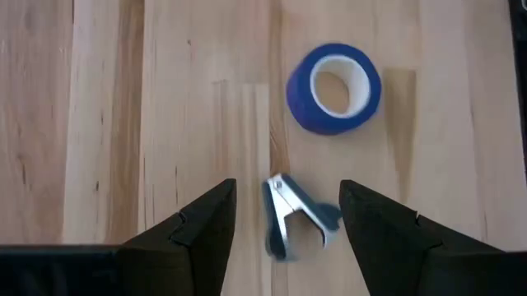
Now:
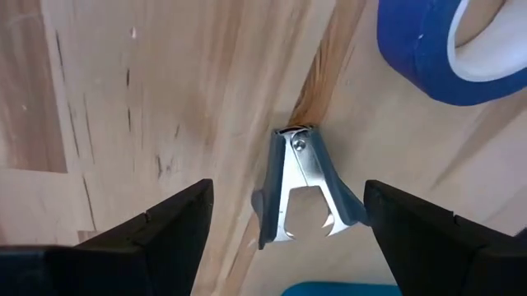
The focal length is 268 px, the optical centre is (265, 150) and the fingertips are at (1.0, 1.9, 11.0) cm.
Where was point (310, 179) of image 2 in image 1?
[294, 206]
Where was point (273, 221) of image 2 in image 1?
[279, 241]
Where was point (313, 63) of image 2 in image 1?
[270, 141]
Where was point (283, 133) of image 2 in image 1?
[266, 180]
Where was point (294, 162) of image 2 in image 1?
[280, 197]
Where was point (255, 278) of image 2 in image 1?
out of view
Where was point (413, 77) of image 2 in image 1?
[320, 129]
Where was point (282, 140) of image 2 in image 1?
[266, 184]
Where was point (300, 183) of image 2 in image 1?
[289, 211]
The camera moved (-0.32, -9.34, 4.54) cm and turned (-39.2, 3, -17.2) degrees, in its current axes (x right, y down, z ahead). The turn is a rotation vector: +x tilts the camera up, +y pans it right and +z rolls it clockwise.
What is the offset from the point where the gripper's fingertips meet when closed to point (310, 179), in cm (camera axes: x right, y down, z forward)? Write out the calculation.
Match in image 1: (294, 206)
Lens distortion: small
Corrected for the turn = (294, 206) rotated by (39.2, -3, 17.2) degrees = (292, 19)
Parallax in y = 19 - 179 = -160 px
Pixels from centre = 19 - 150 = -131 px
Depth = (focal length × move down - pixels from centre × move ahead) / parallax = (268 × (-9.34) - (-131) × 4.54) / (-160) = (-2503.12 - (-594.74)) / (-160) = -1908.38 / (-160) = 11.9 cm
Right of the camera = (x - centre x) × depth / focal length = (310 - 265) × 11.9 / 268 = 2.0 cm
Down from the camera = (y - centre y) × depth / focal length = (179 - 150) × 11.9 / 268 = 1.3 cm
From the fingertips = (right, down, depth) - fingertips = (2.0, 1.3, 11.9) - (1.0, 1.9, 11.0) = (1.0, -0.6, 0.9) cm
Between the fingers? maybe
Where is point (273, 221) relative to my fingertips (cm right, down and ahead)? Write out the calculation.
Match in image 1: (279, 241)
Lens distortion: small
Corrected for the turn = (279, 241) rotated by (39.2, -3, 17.2) degrees = (265, 51)
Parallax in y = 51 - 221 = -170 px
Pixels from centre = 51 - 150 = -99 px
Depth = (focal length × move down - pixels from centre × move ahead) / parallax = (268 × (-9.34) - (-99) × 4.54) / (-170) = (-2503.12 - (-449.46)) / (-170) = -2053.66 / (-170) = 12.1 cm
Right of the camera = (x - centre x) × depth / focal length = (273 - 265) × 12.1 / 268 = 0.4 cm
Down from the camera = (y - centre y) × depth / focal length = (221 - 150) × 12.1 / 268 = 3.2 cm
From the fingertips = (right, down, depth) - fingertips = (0.4, 3.2, 12.1) - (1.0, 1.9, 11.0) = (-0.6, 1.3, 1.1) cm
Between the fingers? maybe
